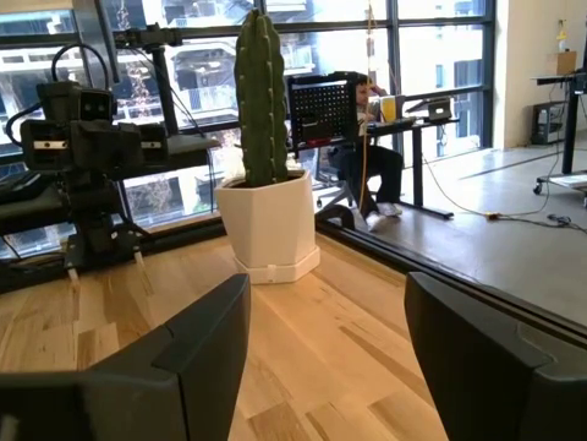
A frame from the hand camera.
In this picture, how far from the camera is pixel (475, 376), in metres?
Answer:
0.073 metres
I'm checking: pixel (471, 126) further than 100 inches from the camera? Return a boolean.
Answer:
true
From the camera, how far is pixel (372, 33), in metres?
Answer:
4.526 metres
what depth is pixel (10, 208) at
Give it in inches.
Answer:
37.1 inches
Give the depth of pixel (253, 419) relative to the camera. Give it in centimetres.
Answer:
33.1 centimetres
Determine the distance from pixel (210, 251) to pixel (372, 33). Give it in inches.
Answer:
177.4 inches
